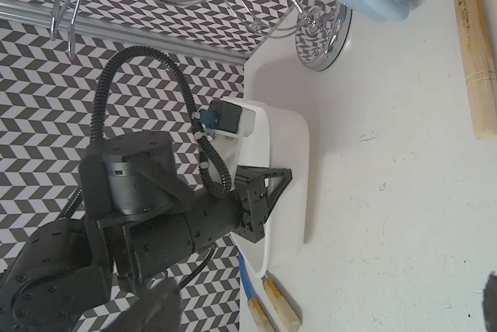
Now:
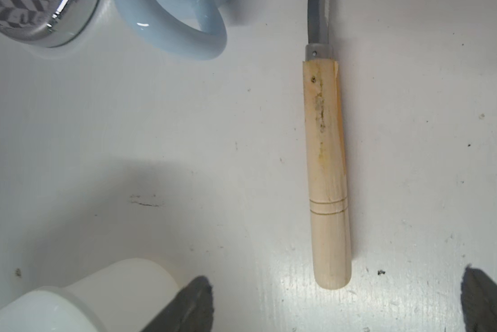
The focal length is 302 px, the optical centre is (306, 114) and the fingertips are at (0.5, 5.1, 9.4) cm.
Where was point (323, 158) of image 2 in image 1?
[470, 46]
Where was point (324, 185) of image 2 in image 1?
[472, 62]
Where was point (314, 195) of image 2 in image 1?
[467, 72]
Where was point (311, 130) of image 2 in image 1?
[461, 34]
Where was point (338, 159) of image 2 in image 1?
[483, 46]
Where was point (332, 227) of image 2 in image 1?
[481, 89]
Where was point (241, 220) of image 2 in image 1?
[423, 126]
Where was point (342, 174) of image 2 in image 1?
[487, 56]
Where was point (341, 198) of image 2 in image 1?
[488, 70]
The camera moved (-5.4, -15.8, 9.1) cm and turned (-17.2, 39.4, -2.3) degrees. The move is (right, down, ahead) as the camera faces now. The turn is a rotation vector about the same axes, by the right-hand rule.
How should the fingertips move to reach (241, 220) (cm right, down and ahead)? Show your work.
Same point in image 1: (423, 126)
Lens distortion: small
Without the rotation = (423, 126) rotated by (17.2, -39.4, 2.3) degrees = (207, 31)
Parallax in y = 31 - 220 = -189 px
Pixels from centre = 31 - 114 = -83 px
Depth = (focal length · move down - pixels from centre · move ahead) / parallax = (302 · (-15.8) - (-83) · 9.1) / (-189) = (-4771.6 - (-755.3)) / (-189) = -4016.3 / (-189) = 21.3 cm
Right of the camera ≈ -4.5 cm
Down from the camera ≈ 7.0 cm
From the fingertips = (right, down, depth) - fingertips = (-4.5, 7.0, 21.3) - (0.5, 5.1, 9.4) = (-5.0, 1.9, 11.9) cm
Between the fingers? no
